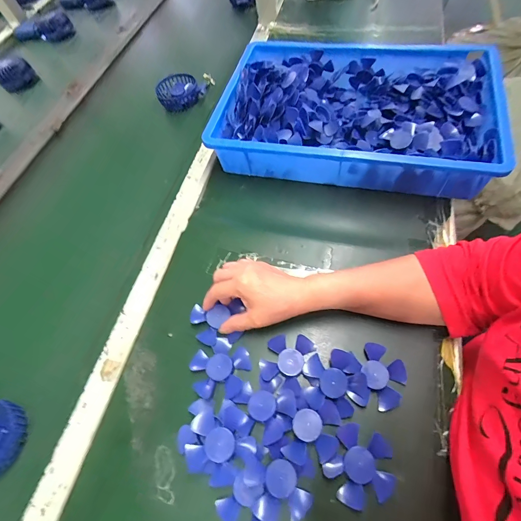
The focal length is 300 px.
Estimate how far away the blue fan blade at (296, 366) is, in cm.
36.3
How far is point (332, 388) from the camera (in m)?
0.341
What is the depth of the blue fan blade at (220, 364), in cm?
36.5
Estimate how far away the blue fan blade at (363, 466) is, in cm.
30.7
